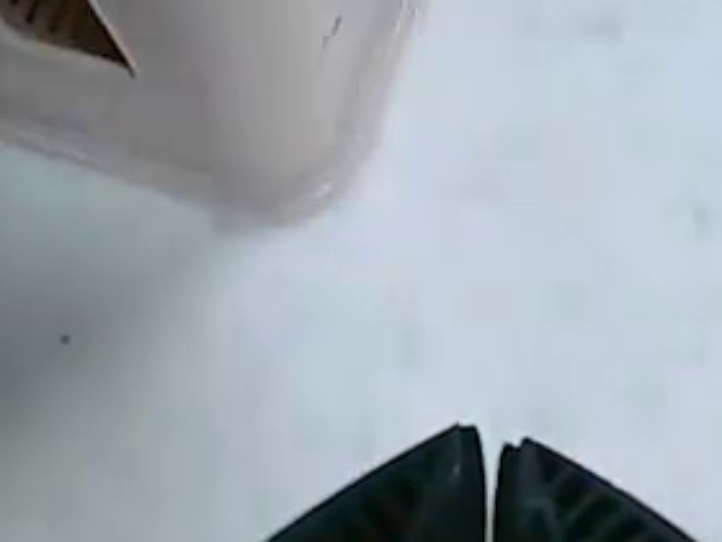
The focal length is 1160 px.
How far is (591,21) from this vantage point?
25.2 cm

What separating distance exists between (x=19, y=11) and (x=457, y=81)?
9.3 cm

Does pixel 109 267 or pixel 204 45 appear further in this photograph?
pixel 109 267

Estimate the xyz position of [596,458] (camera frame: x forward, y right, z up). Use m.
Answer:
(0.226, 0.046, -0.037)

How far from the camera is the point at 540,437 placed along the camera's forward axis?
0.749ft

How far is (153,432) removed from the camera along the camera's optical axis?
0.772 ft

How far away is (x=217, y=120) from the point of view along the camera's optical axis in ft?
0.66

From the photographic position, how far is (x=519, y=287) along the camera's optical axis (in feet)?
0.78

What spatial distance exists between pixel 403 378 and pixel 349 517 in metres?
0.12

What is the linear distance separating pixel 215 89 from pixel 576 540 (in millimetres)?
104

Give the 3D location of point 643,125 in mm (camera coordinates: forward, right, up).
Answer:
(244, 60, 31)

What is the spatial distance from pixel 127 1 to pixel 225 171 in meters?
0.07

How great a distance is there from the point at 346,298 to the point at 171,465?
0.153 ft

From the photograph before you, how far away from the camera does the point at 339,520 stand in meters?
0.12

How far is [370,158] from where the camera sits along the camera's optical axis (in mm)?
247

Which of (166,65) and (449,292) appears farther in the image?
(449,292)

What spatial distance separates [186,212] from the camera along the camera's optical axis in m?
0.25

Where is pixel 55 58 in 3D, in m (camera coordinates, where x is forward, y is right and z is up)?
(0.201, -0.048, 0.034)

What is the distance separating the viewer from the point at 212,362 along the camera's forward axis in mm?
238

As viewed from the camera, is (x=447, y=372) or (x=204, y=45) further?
(x=447, y=372)

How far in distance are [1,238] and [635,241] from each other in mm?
127
